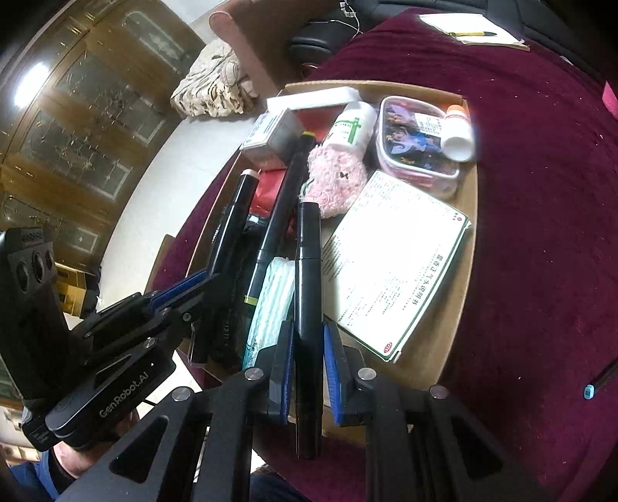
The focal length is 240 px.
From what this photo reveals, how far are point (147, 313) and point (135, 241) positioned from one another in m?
2.218

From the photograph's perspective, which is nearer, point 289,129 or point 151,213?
point 289,129

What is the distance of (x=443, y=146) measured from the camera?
0.133 m

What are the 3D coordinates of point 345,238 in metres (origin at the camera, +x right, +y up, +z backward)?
(0.024, 0.017, -0.140)

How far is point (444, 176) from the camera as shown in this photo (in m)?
0.140

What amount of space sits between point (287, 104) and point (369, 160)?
0.089m

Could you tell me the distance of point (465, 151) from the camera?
0.124 metres

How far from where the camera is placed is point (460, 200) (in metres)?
0.151

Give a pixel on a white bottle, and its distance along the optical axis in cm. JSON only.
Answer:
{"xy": [350, 129], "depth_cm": 15.7}

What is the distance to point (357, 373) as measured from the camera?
3.11 inches

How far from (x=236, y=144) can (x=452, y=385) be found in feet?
5.921

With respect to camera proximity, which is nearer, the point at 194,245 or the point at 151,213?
the point at 194,245

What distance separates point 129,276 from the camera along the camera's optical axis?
66.17 inches

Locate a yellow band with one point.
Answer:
[251, 300]

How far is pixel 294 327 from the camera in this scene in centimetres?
11.5

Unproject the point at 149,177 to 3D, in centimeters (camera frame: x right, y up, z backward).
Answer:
(-168.3, 96.3, -204.0)

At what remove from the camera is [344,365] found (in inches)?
3.26

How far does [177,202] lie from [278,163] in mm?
1791

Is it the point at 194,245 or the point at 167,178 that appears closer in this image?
the point at 194,245
